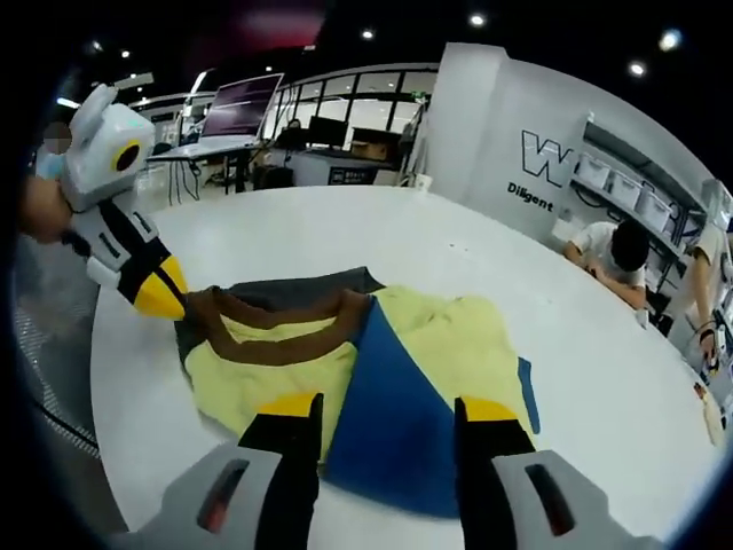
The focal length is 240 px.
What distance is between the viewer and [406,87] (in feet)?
9.463

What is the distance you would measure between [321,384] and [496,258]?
1.601ft

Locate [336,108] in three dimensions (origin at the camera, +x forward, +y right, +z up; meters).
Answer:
(3.748, -0.851, 3.483)

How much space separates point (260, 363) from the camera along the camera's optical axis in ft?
0.535

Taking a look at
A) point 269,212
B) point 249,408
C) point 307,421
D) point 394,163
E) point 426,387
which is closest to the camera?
point 307,421

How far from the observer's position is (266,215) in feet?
1.422

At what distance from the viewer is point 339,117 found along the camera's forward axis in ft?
12.372

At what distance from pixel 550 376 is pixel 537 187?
8.587ft

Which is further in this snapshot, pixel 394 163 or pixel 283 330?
pixel 394 163

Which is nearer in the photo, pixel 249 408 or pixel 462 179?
pixel 249 408

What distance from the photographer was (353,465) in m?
0.116

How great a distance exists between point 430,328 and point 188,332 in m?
0.240

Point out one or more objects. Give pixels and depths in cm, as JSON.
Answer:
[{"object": "blue panel", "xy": [395, 413], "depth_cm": 14.5}, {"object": "dark strip", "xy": [298, 287], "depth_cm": 26.2}]

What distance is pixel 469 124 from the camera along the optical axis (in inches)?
80.25

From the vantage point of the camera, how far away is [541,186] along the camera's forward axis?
2.005 m

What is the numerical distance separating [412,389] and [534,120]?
2.954m

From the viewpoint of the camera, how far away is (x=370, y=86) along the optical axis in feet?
10.479

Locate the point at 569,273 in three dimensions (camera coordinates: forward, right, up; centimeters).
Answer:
(62.3, 63.2, 4.3)
